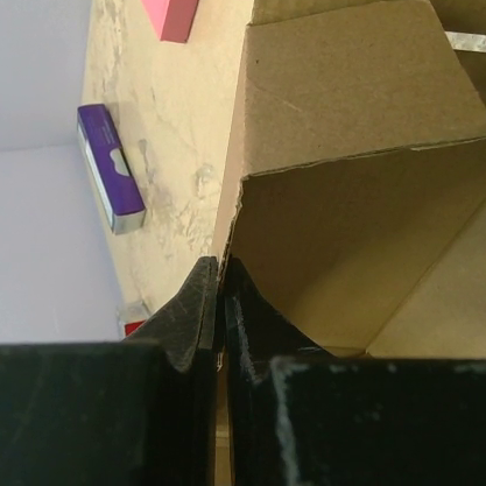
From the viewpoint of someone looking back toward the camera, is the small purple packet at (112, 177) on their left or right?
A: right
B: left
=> A
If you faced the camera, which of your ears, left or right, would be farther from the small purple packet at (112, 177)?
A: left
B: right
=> A
